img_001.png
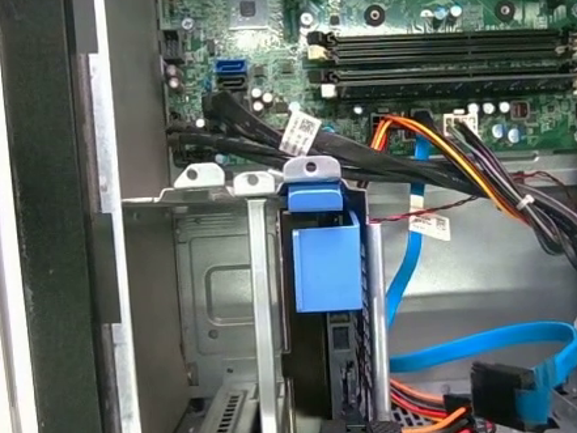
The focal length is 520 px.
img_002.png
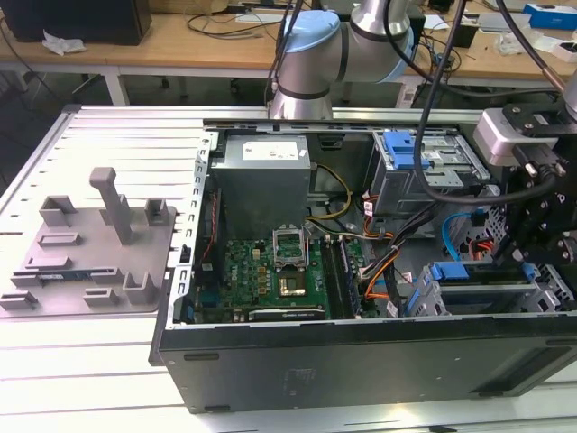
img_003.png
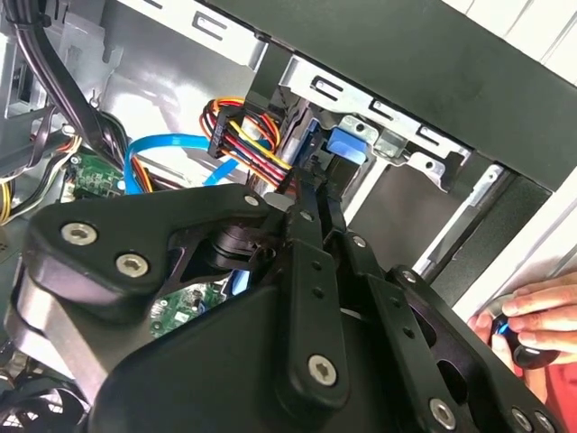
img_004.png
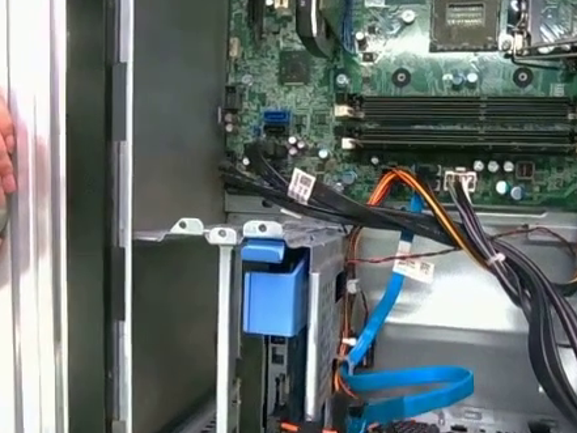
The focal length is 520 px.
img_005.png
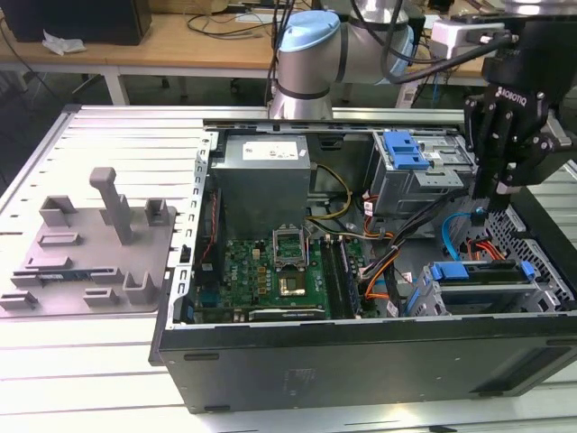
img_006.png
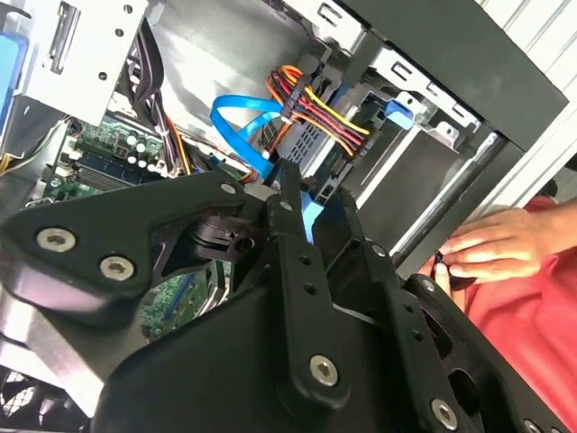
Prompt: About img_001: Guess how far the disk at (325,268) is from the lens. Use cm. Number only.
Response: 16.0

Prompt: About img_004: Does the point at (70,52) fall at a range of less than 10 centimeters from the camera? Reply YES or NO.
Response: NO

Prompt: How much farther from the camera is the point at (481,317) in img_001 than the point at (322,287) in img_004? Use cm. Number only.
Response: 8.1

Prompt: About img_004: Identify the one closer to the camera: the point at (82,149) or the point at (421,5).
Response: point at (82,149)

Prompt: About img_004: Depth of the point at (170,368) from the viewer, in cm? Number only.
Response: 29.8

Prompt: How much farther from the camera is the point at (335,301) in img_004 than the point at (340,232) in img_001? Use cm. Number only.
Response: 11.3

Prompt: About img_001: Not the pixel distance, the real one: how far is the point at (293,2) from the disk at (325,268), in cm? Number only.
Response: 19.4

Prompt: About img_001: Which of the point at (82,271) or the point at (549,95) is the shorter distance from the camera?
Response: point at (82,271)

